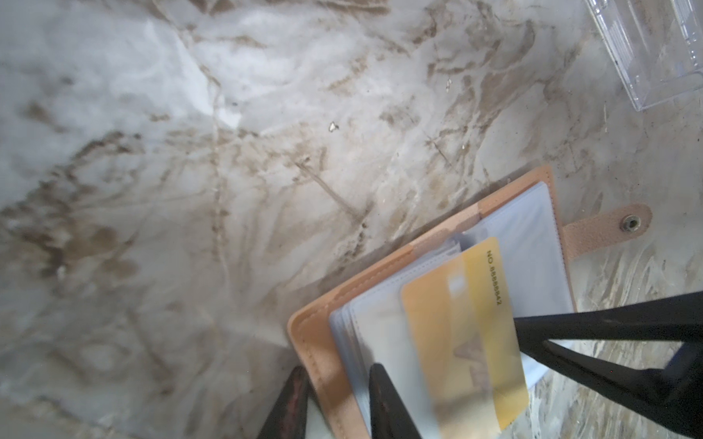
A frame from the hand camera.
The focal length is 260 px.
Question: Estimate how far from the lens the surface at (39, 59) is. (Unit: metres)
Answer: About 0.065 metres

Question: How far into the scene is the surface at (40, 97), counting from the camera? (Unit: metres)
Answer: About 0.065 metres

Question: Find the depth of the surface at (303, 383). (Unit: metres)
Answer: About 0.083 metres

